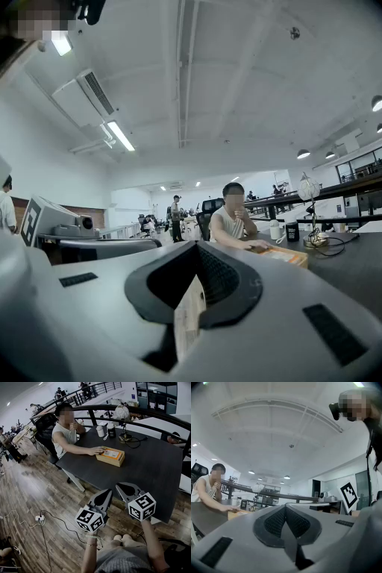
How far into the scene is the spot at (107, 149), counting from the camera? -> The spot at (107, 149) is at a depth of 323 cm.
Say whether the spot at (137, 134) is located less than 190 cm from the camera that shot this. Answer yes or no. -> No
the spot at (175, 161) or the spot at (165, 115) nearer to camera -> Between the spot at (175, 161) and the spot at (165, 115), the one closer to the camera is the spot at (165, 115).
what's the real distance the spot at (175, 161) to the spot at (110, 220) -> The distance from the spot at (175, 161) to the spot at (110, 220) is 328 cm.
How much more distant than the spot at (122, 102) is the spot at (110, 220)? -> The difference in camera distance, the spot at (110, 220) minus the spot at (122, 102), is 178 cm.
